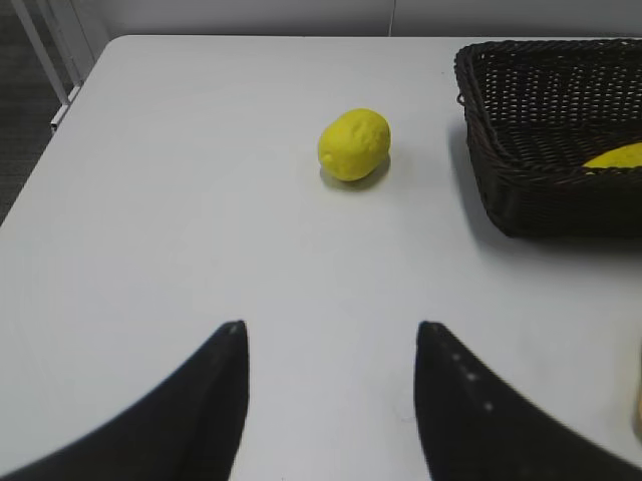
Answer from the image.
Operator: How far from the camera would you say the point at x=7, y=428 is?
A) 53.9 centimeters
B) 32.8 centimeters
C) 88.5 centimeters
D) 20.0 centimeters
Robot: B
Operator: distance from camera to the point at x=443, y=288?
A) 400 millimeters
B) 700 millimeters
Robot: A
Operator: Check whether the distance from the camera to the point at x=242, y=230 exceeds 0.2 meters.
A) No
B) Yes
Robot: B
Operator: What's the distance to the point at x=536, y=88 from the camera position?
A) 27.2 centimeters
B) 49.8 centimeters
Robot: B
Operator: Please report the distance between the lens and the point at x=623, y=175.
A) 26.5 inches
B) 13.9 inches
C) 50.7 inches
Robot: B
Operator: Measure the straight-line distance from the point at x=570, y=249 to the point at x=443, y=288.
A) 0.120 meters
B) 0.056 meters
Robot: A
